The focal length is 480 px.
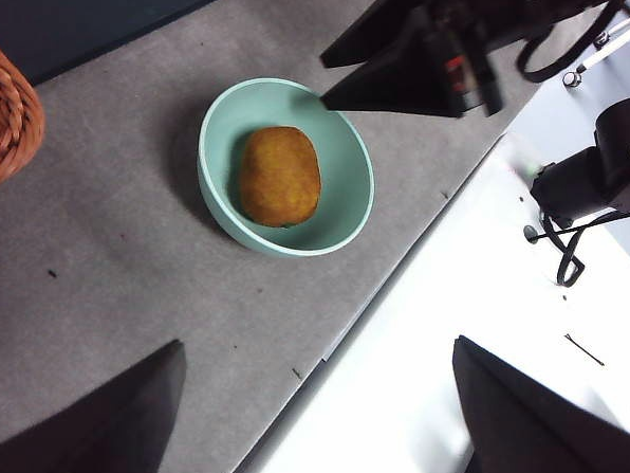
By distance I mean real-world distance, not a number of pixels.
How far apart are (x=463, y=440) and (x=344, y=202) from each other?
0.204 meters

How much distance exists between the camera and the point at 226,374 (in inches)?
11.73

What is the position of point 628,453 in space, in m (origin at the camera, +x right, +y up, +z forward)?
(0.047, -0.032, 0.071)

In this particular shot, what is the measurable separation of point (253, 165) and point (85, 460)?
0.245m

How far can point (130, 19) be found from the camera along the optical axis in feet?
1.105

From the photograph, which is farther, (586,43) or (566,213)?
(566,213)

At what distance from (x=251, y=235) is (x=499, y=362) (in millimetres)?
193

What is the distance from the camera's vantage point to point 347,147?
345mm

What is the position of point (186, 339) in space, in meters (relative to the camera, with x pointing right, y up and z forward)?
(-0.078, -0.062, 0.293)

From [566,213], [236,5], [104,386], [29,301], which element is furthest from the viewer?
[566,213]

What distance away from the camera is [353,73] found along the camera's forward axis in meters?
0.301

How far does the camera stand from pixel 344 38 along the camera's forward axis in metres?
0.342

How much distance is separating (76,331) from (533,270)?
394 millimetres

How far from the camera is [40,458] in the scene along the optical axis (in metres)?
0.073

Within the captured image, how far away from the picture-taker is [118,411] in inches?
3.51

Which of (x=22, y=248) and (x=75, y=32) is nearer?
(x=22, y=248)

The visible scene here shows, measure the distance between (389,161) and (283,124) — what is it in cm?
11.2

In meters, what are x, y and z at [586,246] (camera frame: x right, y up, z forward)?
(0.292, -0.010, 0.517)

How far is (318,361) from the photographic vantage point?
13.00 inches

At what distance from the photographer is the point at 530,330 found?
43.6cm

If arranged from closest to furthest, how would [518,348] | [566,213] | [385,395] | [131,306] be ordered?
[131,306] → [385,395] → [518,348] → [566,213]

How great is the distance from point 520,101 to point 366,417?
1.315 feet
